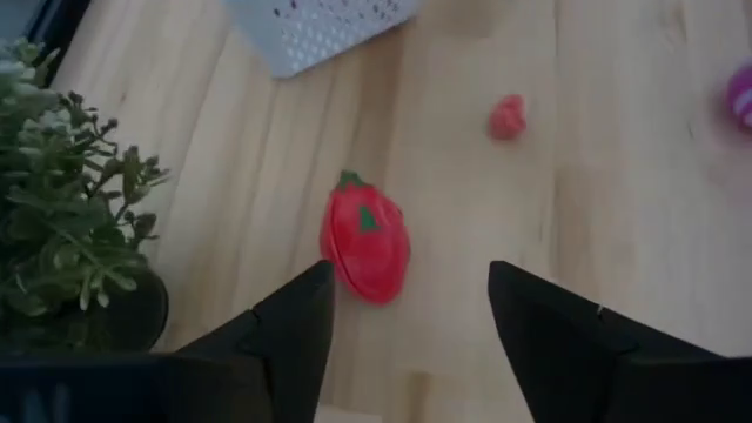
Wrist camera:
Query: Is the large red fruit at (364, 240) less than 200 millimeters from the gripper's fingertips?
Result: yep
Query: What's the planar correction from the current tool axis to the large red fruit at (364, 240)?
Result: 18 millimeters to the left, then 24 millimeters down
